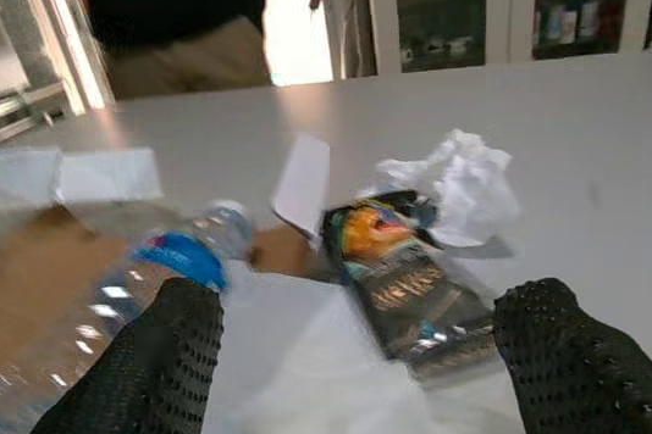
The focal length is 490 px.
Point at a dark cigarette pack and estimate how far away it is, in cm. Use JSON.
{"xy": [431, 323], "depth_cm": 17.4}
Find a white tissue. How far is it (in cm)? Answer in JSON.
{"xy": [464, 173], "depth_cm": 25.7}
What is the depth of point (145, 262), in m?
0.190
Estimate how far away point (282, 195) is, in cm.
20.2
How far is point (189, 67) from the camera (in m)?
0.914
